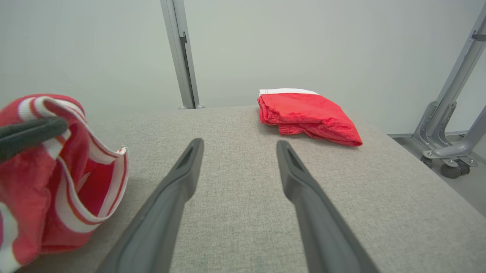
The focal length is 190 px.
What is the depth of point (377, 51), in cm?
61.5
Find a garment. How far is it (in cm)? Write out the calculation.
Location: (296, 109)
Endpoints: (260, 106), (352, 122)
Apparent size = √((352 − 260)² + (122 − 106)²) = 93 px
Actual size ≈ 14.6 cm
Distance from the camera = focal length × actual size / apparent size = 190 × 14.6 / 93 = 29.8 cm
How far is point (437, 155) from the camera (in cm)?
63.6
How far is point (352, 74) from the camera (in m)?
0.658
